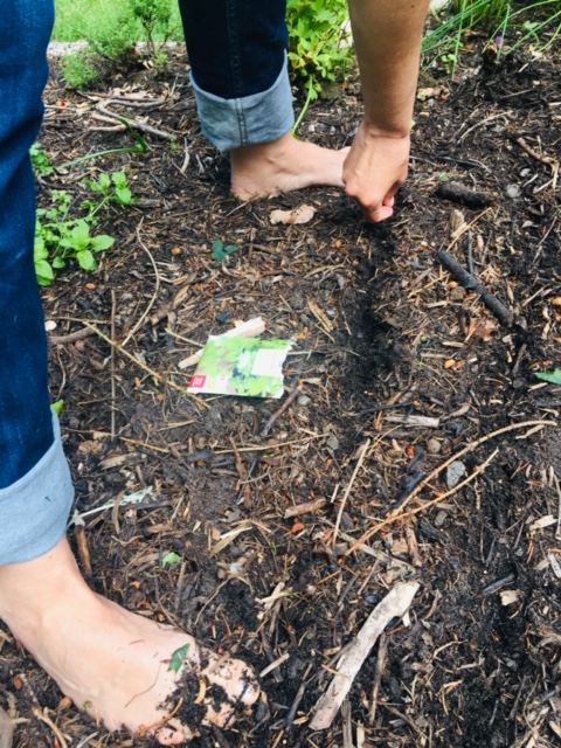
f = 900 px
How far into the scene is the dry stick at [436, 472], counting from the camera in centimeters?
~111.8 cm

What depth would a depth sensor at the camera report for the paper seed packet at [241, 367] in centimeters?
~123.4 cm

Pick the nearer of the rolled denim cuff at [247, 115] and the point at [463, 554].
the point at [463, 554]

What's the camera's distance to the point at [224, 471] in centimeters?
~114.3 cm

